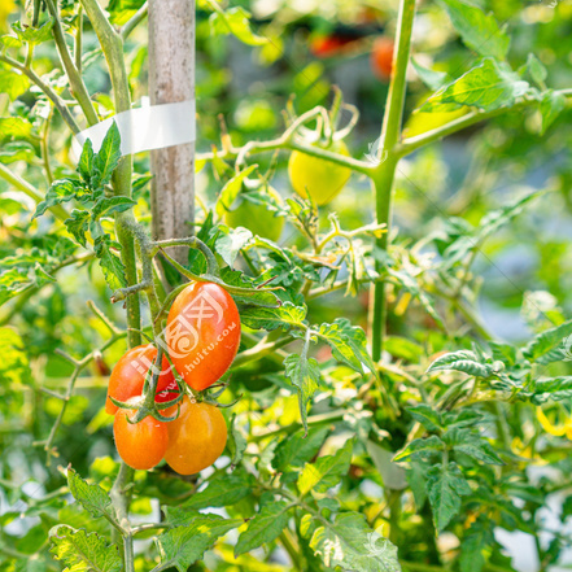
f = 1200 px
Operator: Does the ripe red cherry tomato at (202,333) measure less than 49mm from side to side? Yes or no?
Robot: yes
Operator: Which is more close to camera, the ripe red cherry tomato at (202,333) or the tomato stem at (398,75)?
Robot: ripe red cherry tomato
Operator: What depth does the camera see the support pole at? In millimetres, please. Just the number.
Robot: 489
